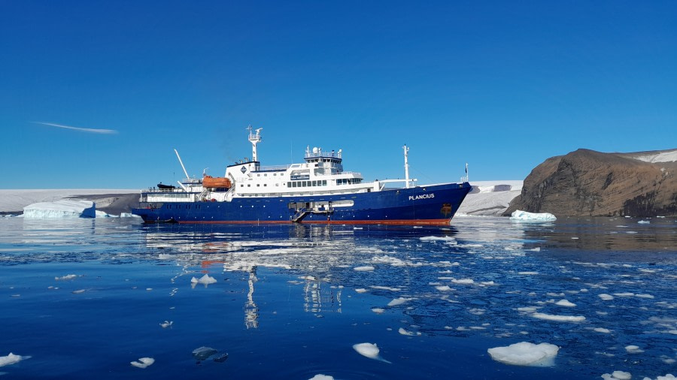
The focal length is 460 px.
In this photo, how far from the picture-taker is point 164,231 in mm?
40375

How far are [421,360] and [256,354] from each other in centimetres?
202

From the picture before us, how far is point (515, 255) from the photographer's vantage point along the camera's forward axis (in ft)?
58.6

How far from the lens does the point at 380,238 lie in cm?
2836

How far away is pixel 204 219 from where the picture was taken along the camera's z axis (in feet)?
197

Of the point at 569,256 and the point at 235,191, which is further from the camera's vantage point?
the point at 235,191

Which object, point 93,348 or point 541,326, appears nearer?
point 93,348

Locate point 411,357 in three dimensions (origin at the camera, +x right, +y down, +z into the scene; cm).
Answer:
(90, 205, 561)

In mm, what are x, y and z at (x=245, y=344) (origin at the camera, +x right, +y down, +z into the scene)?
(-1230, 2047, 6059)

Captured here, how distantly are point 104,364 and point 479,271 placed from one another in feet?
34.5

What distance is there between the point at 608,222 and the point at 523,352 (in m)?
65.2

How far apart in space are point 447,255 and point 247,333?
12565 mm

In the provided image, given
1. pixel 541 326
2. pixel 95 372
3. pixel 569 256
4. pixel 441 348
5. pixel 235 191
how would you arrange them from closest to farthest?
pixel 95 372 < pixel 441 348 < pixel 541 326 < pixel 569 256 < pixel 235 191

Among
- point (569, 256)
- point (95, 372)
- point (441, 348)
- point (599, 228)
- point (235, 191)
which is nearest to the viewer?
point (95, 372)

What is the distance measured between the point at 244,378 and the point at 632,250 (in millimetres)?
20165

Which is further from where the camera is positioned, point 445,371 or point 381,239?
point 381,239

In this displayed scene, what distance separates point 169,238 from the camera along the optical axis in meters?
30.2

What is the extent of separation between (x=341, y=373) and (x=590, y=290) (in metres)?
7.55

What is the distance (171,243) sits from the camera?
82.4 feet

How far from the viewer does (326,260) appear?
16031mm

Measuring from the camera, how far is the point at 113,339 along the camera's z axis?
635cm

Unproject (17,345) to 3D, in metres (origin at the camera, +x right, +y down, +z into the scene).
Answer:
(-4.22, 2.04, 6.02)

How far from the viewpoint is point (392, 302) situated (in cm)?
891
